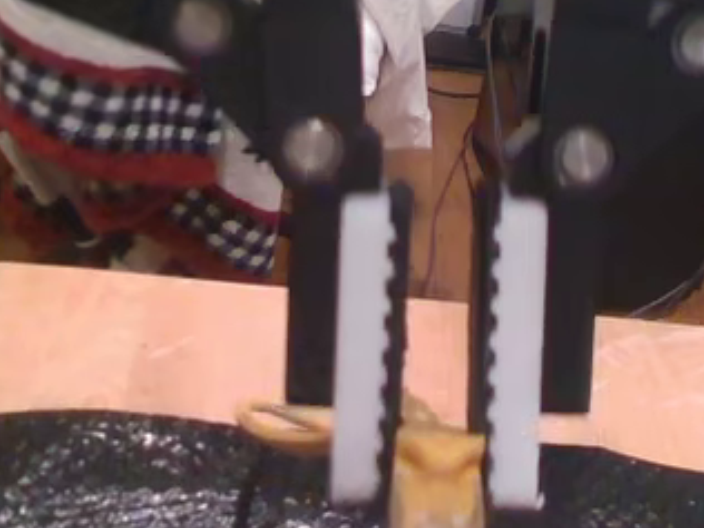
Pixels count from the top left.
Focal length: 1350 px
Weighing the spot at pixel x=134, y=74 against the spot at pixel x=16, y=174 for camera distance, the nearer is the spot at pixel x=134, y=74.
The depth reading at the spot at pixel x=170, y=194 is 1.23m.
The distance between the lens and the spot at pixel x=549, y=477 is 0.57m.
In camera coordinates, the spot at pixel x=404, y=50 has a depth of 1.43m.
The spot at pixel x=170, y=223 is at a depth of 1.28m.
